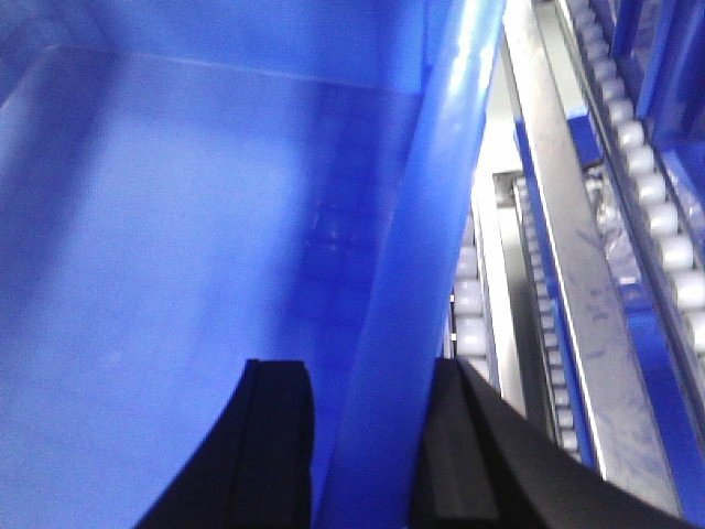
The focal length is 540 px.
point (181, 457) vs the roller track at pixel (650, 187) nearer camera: Point (181, 457)
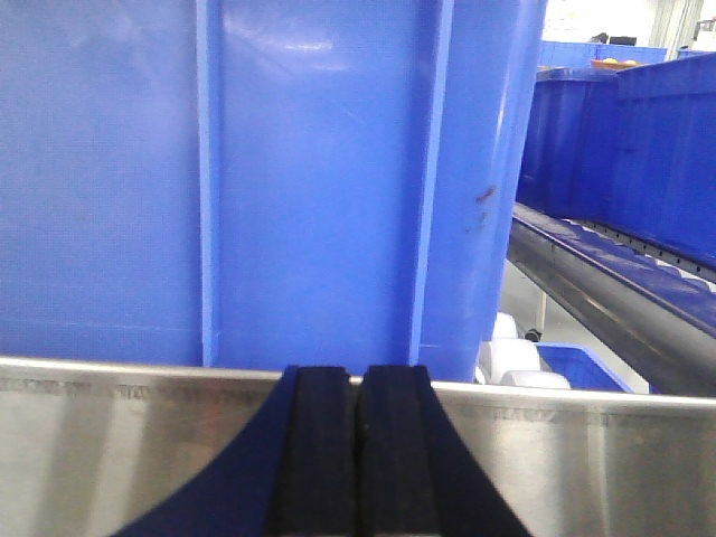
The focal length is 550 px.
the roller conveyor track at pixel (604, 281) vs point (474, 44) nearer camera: Point (474, 44)
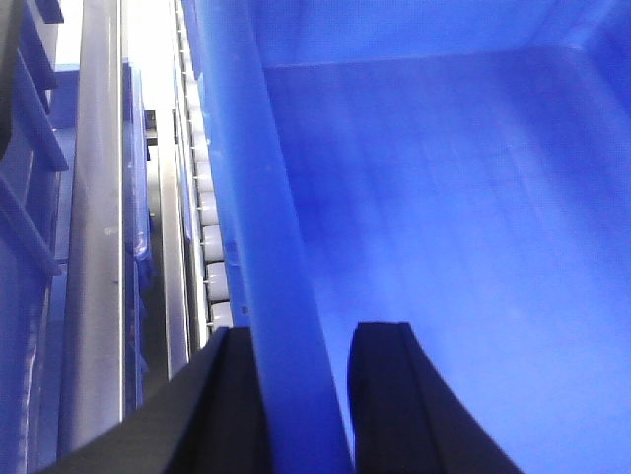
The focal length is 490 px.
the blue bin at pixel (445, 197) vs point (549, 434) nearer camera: Point (549, 434)
